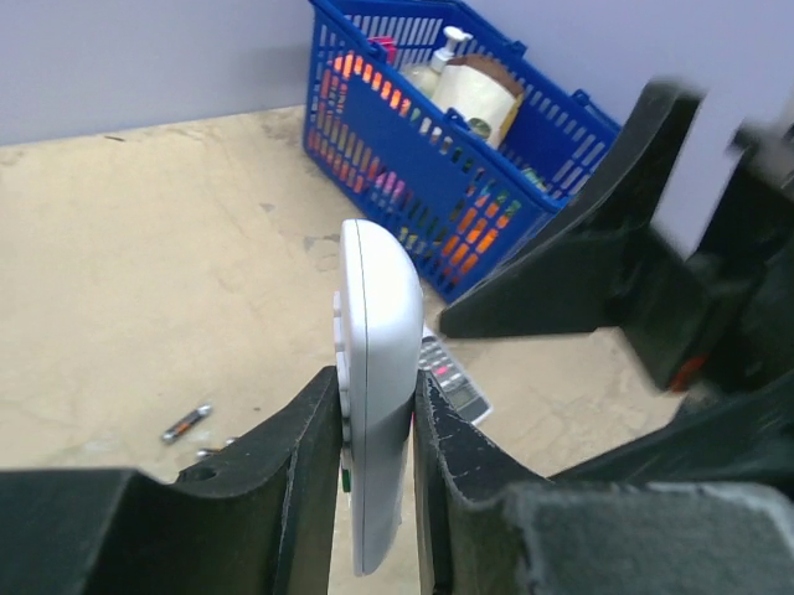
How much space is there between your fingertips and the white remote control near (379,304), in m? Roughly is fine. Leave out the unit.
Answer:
0.05
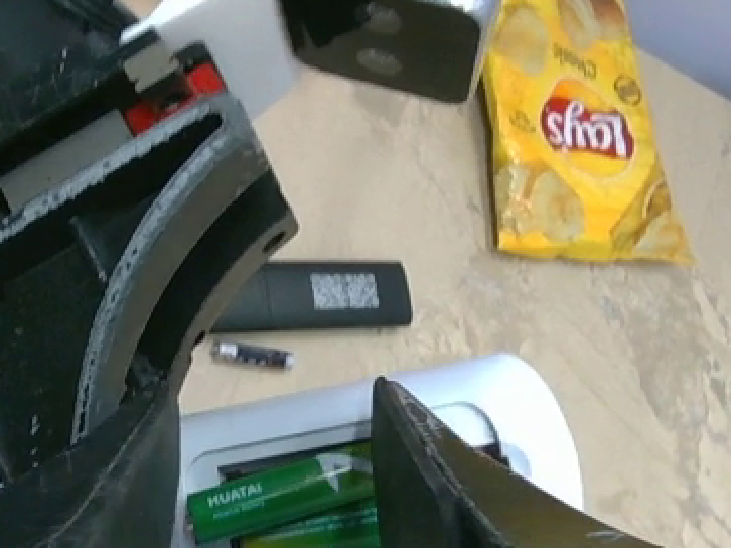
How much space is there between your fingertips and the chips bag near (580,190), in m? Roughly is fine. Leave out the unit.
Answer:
0.44
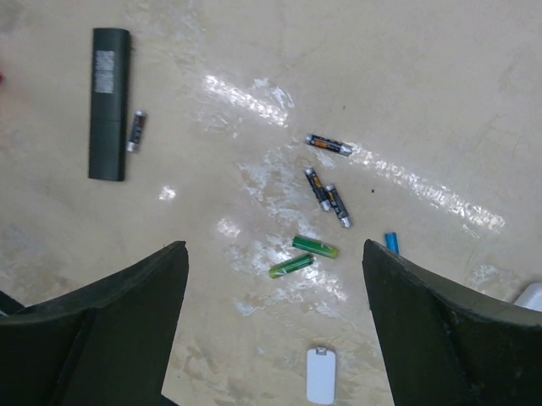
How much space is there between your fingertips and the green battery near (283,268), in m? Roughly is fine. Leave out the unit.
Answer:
0.17
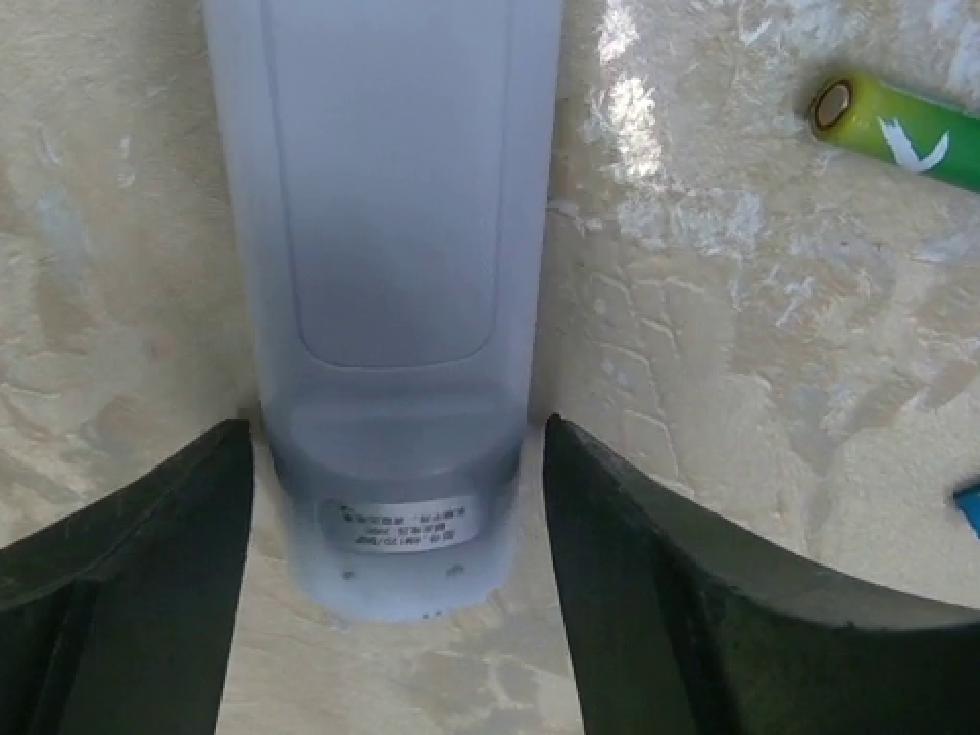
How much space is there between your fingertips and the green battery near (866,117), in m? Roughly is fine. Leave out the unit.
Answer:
0.09
